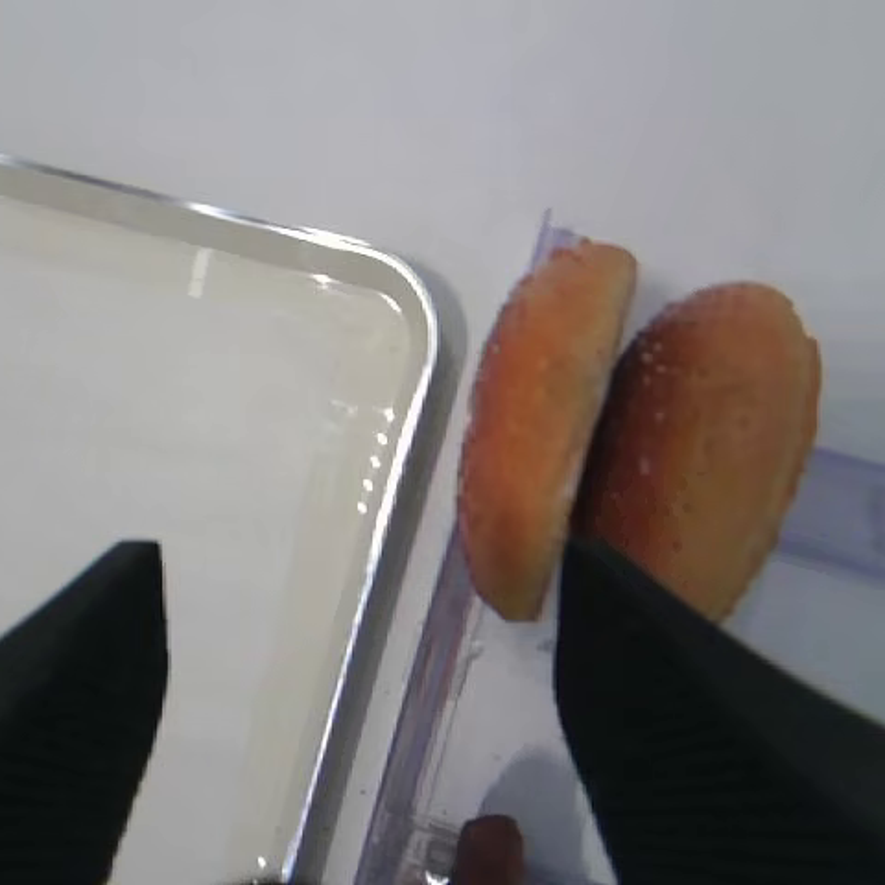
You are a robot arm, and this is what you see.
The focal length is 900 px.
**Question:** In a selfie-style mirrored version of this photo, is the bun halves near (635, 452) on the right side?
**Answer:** No.

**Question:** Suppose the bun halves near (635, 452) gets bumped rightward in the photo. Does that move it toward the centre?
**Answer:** No.

